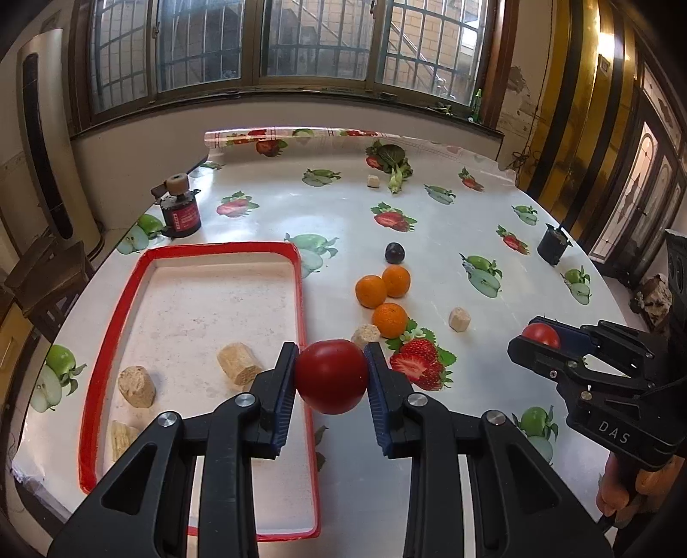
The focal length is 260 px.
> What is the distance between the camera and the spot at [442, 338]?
Its depth is about 10.5 inches.
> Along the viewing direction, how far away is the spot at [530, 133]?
It's roughly 39.9 inches from the lens.
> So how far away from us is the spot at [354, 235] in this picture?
It's 15.1 inches away.
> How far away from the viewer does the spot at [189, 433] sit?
It's 2.5 inches away.
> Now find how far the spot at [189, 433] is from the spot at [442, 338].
Looks like 10.4 inches.
